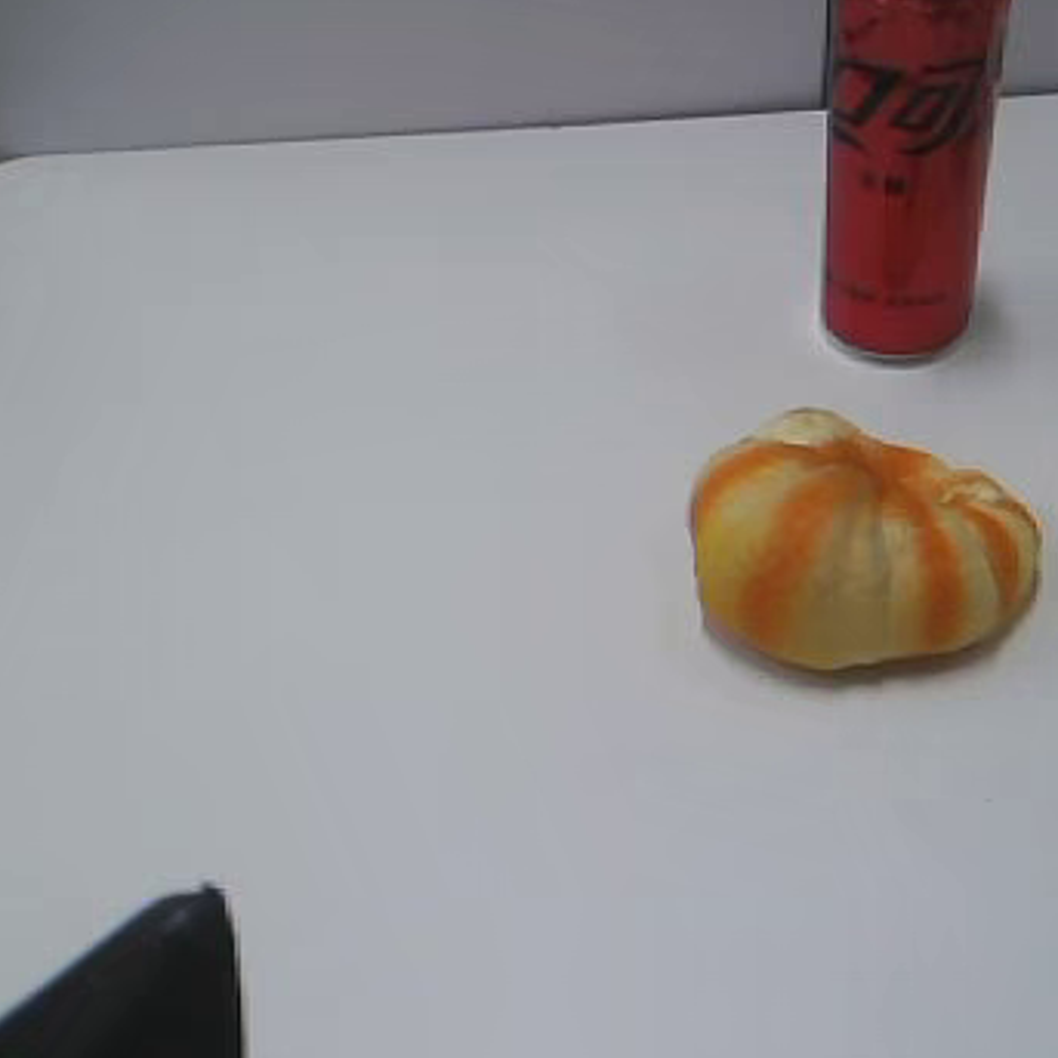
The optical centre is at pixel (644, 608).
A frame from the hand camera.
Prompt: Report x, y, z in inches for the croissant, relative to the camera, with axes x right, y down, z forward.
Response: (2.2, -0.6, 16.0)

